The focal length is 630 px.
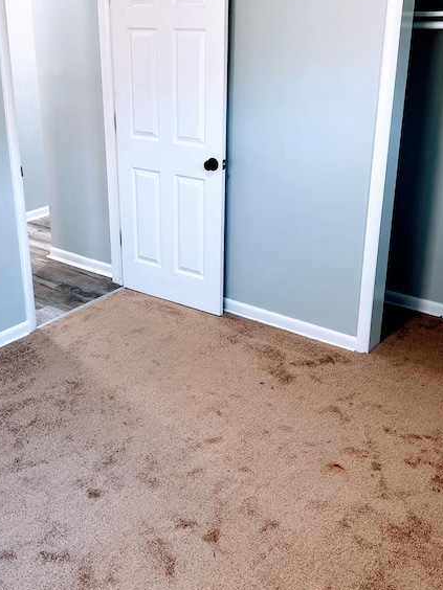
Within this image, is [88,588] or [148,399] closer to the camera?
[88,588]

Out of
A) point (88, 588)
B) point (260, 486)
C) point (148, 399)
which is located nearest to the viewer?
point (88, 588)

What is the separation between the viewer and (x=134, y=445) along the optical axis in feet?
8.97

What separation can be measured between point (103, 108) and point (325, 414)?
2343mm

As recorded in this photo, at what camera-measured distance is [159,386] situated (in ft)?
10.3

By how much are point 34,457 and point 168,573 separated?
0.82m

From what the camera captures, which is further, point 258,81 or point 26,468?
point 258,81

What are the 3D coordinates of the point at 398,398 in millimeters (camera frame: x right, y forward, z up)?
(838, 3107, -485)

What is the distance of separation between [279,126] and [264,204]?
0.45 m

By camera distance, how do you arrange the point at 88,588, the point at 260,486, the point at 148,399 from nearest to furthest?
1. the point at 88,588
2. the point at 260,486
3. the point at 148,399

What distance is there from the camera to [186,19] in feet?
10.7

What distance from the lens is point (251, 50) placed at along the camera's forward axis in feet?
10.7

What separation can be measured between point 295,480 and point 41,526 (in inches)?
38.5

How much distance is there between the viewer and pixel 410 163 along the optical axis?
12.2 feet

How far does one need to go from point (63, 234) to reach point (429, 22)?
2823 millimetres

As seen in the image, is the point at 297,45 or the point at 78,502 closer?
the point at 78,502

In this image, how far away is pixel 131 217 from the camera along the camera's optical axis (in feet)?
13.1

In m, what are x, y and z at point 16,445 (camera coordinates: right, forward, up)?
(-0.88, 2.73, -0.64)

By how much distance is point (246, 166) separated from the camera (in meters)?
3.53

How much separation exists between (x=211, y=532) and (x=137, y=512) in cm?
29

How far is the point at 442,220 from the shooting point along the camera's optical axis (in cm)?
372

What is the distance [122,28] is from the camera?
354cm

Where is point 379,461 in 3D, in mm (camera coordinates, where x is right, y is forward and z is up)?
(641, 2680, -675)
